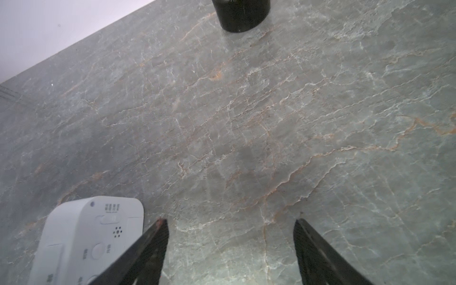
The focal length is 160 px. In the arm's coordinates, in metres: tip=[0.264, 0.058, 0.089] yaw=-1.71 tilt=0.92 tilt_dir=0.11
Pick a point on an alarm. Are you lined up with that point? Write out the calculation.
Alarm: at (86, 239)
Going straight down, the gripper lands at: (253, 223)
Offset right in the picture ≈ -0.135 m
Offset up in the picture ≈ -0.012 m
Picture right, in the arm's axes = (cos(yaw), sin(yaw)) = (cos(-1.71), sin(-1.71)) = (-0.139, -0.990)
Picture up, in the arm's axes = (-sin(yaw), cos(yaw)) = (0.990, -0.139)
Move = offset right × picture right + offset up × picture up = -0.135 × (-0.139, -0.990) + (-0.012) × (0.990, -0.139) = (0.007, 0.135) m
Goal = tip + move = (0.264, 0.058) + (0.007, 0.135) = (0.271, 0.193) m
Distance to move = √(0.007² + 0.135²) = 0.135 m
Lined up (within 0.02 m)? 0.135 ≥ 0.02, so no
